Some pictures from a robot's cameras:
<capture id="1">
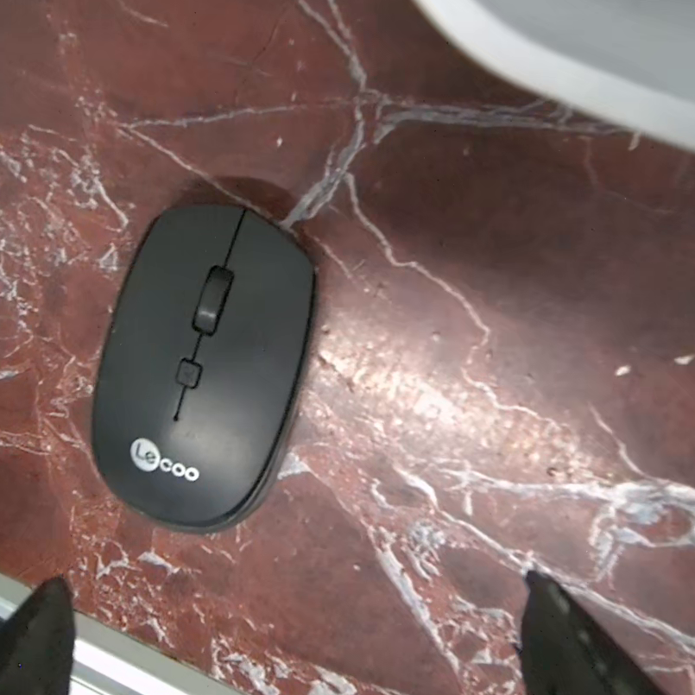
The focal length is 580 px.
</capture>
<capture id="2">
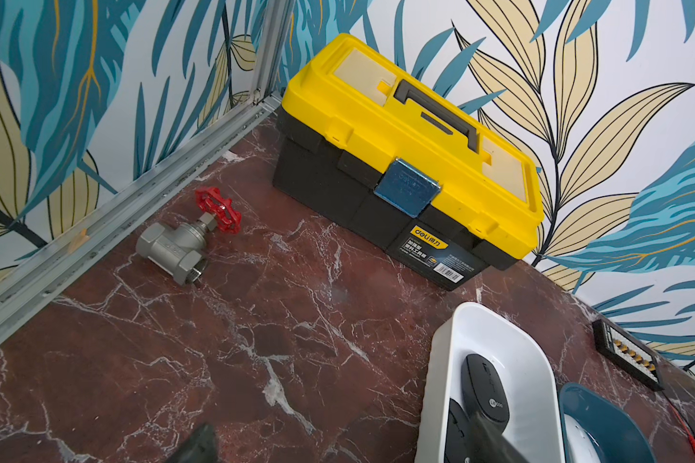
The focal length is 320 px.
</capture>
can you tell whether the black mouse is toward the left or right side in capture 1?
left
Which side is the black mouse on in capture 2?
right
